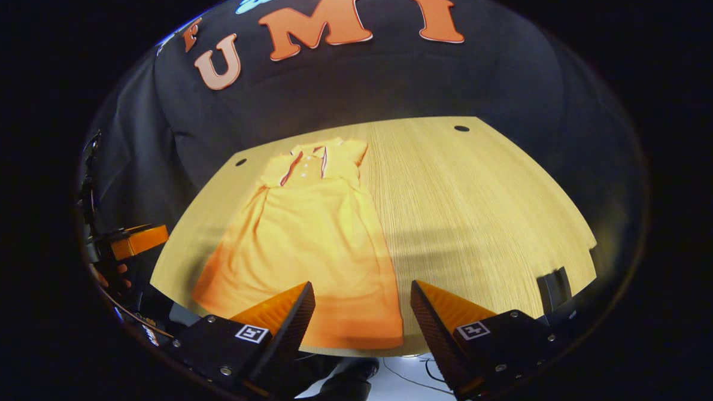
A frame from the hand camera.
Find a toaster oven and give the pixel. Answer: I can't see the toaster oven here.
